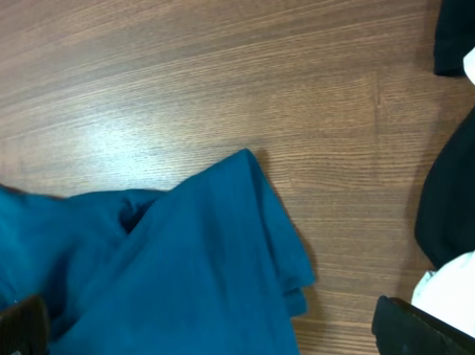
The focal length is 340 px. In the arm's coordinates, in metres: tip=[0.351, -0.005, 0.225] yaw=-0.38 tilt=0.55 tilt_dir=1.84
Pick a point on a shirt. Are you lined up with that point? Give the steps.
Shirt: pixel (149, 273)
Spot straight below the gripper: (309, 225)
Gap right in the picture ≈ -0.154 m
Gap up in the picture ≈ -0.052 m
Picture right, in the arm's axes = (cos(yaw), sin(yaw)) = (cos(-0.38), sin(-0.38)) = (0.929, -0.371)
Picture up, in the arm's axes = (-sin(yaw), cos(yaw)) = (0.371, 0.929)
Move = gap right * picture right + gap up * picture up = -0.154 * (0.929, -0.371) + (-0.052) * (0.371, 0.929) = (-0.162, 0.009) m
New position = tip + move = (0.351, -0.005) + (-0.162, 0.009) = (0.189, 0.004) m
Distance to move = sqrt((-0.162)^2 + 0.009^2) = 0.162 m
Lined up (within 0.02 m)? 0.162 >= 0.02, so no
